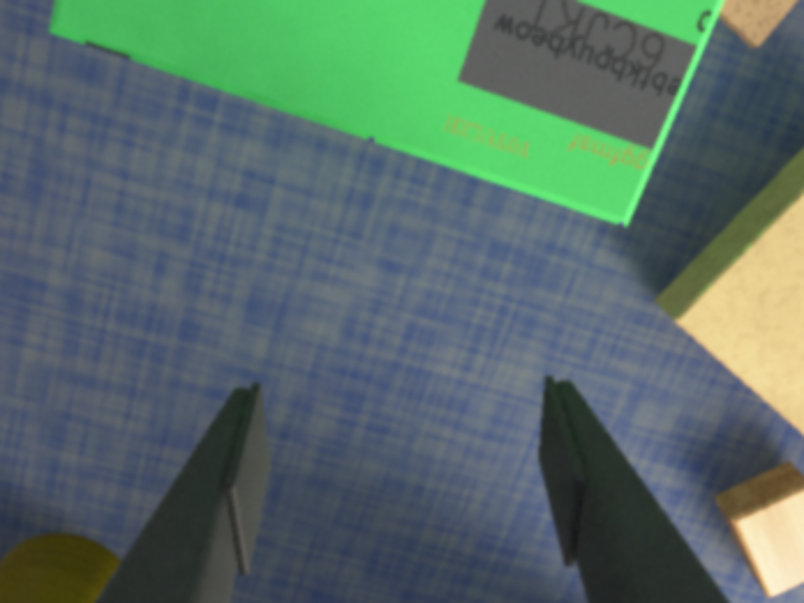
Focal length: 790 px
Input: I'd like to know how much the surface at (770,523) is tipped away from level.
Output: 0 deg.
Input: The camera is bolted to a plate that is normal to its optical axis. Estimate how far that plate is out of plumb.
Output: 72 deg.
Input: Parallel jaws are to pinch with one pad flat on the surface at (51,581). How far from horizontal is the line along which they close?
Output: 3 deg.
